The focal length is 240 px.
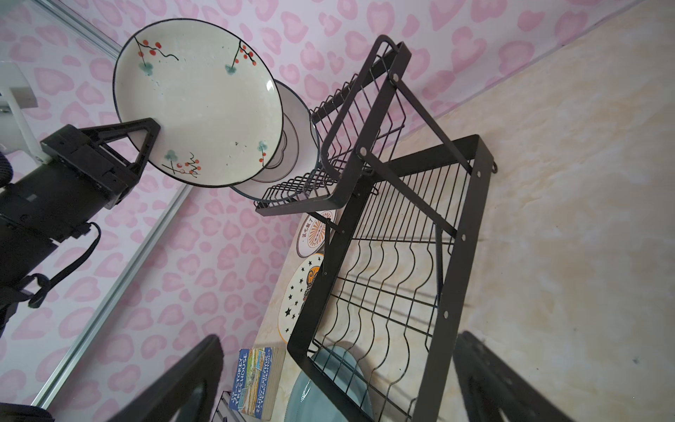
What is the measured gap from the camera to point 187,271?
29.32 inches

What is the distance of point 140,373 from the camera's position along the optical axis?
0.635 m

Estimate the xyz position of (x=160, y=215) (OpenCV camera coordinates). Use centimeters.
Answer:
(-54.2, 1.0, 72.7)

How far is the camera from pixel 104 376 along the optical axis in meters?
0.595

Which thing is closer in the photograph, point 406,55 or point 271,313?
point 406,55

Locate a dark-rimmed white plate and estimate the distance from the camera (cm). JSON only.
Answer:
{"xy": [297, 139], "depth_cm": 44.6}

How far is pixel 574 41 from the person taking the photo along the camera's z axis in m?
0.383

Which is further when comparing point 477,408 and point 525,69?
point 525,69

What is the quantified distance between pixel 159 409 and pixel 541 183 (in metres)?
0.421

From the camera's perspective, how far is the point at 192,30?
29.6cm

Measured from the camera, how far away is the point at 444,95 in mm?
554

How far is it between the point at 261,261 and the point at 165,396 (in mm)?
866

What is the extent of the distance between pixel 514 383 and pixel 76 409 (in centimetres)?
91.8

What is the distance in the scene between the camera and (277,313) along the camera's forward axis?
2.319ft

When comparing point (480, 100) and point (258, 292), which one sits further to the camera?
point (258, 292)

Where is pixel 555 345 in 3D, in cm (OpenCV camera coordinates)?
(22.2, 12.5, 23.6)

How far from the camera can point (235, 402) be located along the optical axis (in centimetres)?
60.6

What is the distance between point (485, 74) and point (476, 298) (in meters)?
0.440
